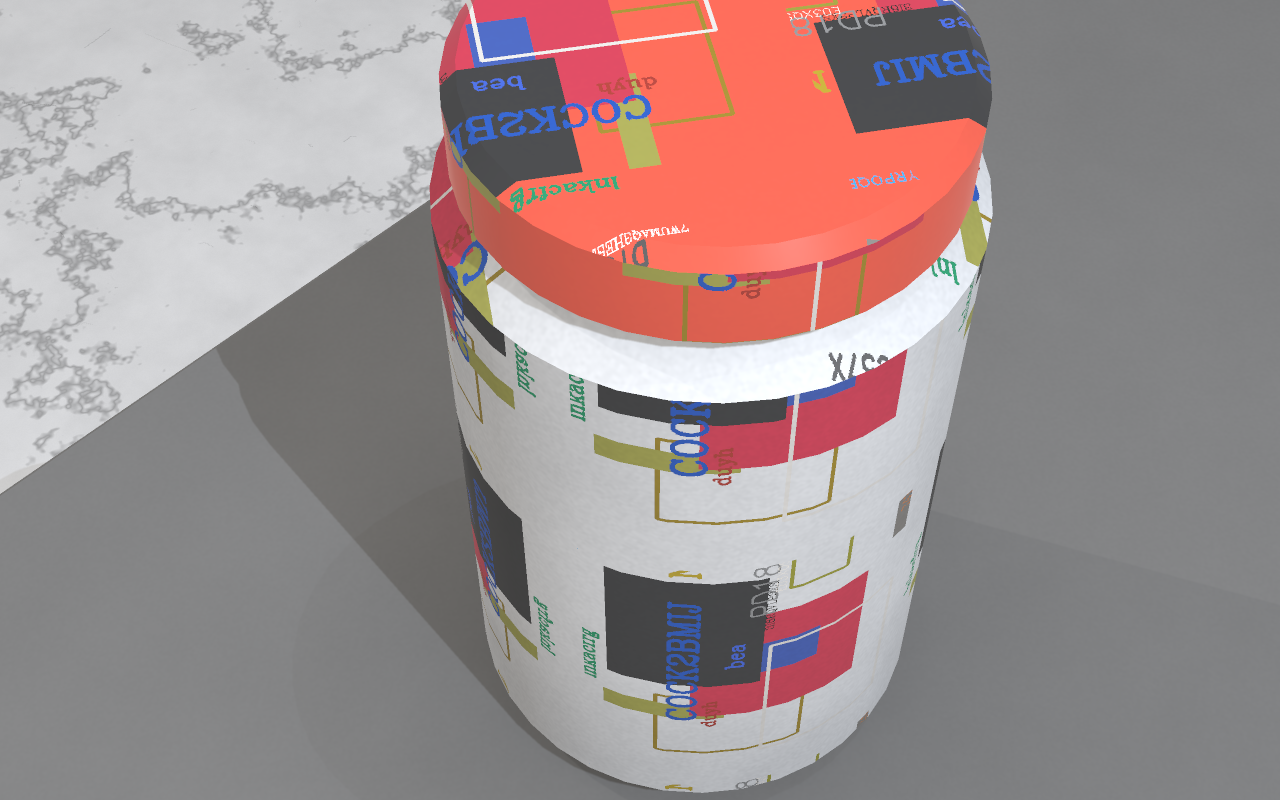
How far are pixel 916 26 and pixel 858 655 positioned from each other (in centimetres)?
9.4

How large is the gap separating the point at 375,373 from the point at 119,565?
0.057m

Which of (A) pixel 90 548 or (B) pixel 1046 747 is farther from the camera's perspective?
(A) pixel 90 548

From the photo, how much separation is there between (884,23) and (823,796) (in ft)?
0.416

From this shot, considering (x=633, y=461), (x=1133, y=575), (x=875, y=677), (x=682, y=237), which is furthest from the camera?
(x=1133, y=575)

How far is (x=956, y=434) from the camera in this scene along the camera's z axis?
1.065 ft

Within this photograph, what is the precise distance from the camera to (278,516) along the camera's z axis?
0.314 metres

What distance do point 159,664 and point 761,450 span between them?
0.132 meters

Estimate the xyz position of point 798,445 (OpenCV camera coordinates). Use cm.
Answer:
(1.8, 0.5, 20.9)

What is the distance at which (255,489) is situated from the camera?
0.318m

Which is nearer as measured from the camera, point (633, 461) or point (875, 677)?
point (633, 461)

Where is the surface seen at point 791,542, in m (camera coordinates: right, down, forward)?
(0.019, 0.018, 0.225)

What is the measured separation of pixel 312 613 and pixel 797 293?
13.9 centimetres

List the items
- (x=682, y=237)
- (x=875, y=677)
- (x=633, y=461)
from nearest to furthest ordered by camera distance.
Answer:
(x=682, y=237) < (x=633, y=461) < (x=875, y=677)

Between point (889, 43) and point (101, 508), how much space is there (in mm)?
173

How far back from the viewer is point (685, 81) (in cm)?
20.3

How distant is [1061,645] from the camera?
298mm

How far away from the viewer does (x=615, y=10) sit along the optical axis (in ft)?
0.692

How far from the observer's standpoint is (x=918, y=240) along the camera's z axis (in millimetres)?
197

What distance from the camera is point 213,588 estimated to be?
1.002 ft

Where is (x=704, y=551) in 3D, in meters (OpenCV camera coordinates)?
(0.008, 0.019, 0.224)

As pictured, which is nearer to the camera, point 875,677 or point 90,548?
point 875,677

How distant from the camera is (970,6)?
396 mm
